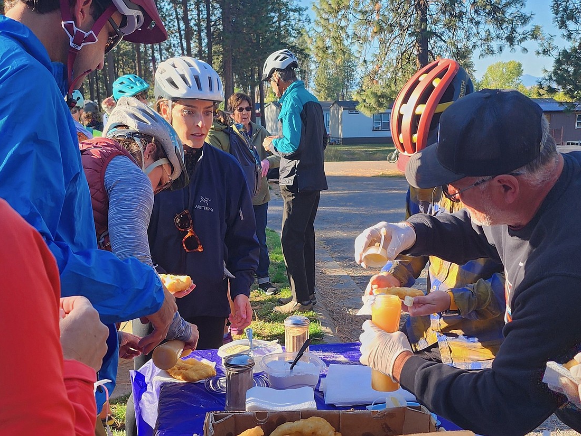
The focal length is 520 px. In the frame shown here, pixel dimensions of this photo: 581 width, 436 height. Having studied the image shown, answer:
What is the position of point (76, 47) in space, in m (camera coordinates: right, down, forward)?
(-0.77, -0.61, 1.87)

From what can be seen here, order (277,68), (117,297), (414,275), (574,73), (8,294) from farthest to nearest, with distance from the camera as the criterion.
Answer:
(574,73), (277,68), (414,275), (117,297), (8,294)

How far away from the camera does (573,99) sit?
61.8 feet

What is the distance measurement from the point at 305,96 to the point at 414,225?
12.9 feet

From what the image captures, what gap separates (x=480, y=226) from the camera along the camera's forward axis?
2727mm

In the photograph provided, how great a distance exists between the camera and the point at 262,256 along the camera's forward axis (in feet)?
25.4

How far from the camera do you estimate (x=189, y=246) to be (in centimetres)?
339

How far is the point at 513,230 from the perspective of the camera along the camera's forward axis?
2163 mm

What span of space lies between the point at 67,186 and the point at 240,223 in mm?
1957

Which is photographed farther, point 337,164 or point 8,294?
point 337,164

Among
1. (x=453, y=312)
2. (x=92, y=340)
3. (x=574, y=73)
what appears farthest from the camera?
(x=574, y=73)

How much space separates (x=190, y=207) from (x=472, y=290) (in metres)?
1.81

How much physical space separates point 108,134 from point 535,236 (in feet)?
6.64

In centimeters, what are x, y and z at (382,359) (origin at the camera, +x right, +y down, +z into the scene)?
(42, 64, 235)

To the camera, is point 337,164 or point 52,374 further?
point 337,164

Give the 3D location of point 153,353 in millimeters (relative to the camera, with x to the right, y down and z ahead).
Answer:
(-676, 669, 2561)

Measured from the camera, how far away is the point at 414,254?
2952 millimetres

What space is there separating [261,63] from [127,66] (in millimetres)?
14265

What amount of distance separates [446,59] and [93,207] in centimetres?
273

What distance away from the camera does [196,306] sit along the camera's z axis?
3436mm

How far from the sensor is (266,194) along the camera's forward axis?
804 centimetres

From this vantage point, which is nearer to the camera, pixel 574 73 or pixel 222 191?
pixel 222 191

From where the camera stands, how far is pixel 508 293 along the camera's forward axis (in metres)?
2.29
